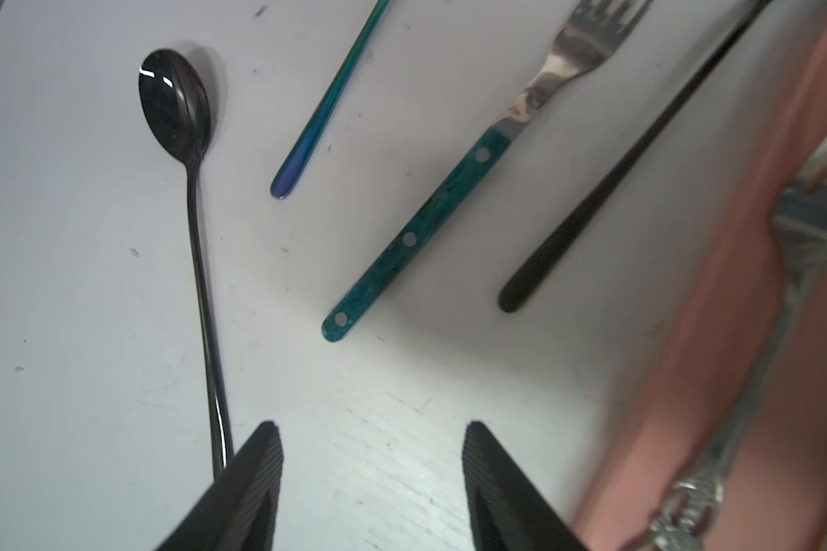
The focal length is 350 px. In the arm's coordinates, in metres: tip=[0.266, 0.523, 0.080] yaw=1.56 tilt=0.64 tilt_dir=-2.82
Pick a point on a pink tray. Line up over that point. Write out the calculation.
Pink tray: at (784, 494)
Spot straight below the gripper: (405, 380)
Offset right in the image ≈ 0.133 m
Offset up in the image ≈ -0.027 m
Image right, in the arm's axes = (cos(yaw), sin(yaw)) = (cos(1.56), sin(1.56)) = (0.011, 1.000)
Image up, in the arm's axes = (-sin(yaw), cos(yaw)) = (-1.000, 0.011)
Move = offset right × image right + offset up × image up = 0.133 × (0.011, 1.000) + (-0.027) × (-1.000, 0.011) = (0.028, 0.133) m
New position = tip + move = (0.266, 0.523) + (0.028, 0.133) = (0.294, 0.656) m
Distance to move = √(0.028² + 0.133²) = 0.136 m
Lined up already (within 0.02 m)? 0.136 ≥ 0.02, so no
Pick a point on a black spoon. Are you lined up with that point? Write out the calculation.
Black spoon: at (172, 92)
Spot straight below the gripper: (405, 380)
Offset right in the image ≈ -0.116 m
Offset up in the image ≈ 0.131 m
Image right, in the arm's axes = (cos(yaw), sin(yaw)) = (cos(1.56), sin(1.56)) = (0.011, 1.000)
Image up, in the arm's axes = (-sin(yaw), cos(yaw)) = (-1.000, 0.011)
Move = offset right × image right + offset up × image up = -0.116 × (0.011, 1.000) + 0.131 × (-1.000, 0.011) = (-0.132, -0.115) m
New position = tip + move = (0.266, 0.523) + (-0.132, -0.115) = (0.134, 0.408) m
Distance to move = √((-0.132)² + (-0.115)²) = 0.175 m
Lined up (within 0.02 m)? 0.175 ≥ 0.02, so no
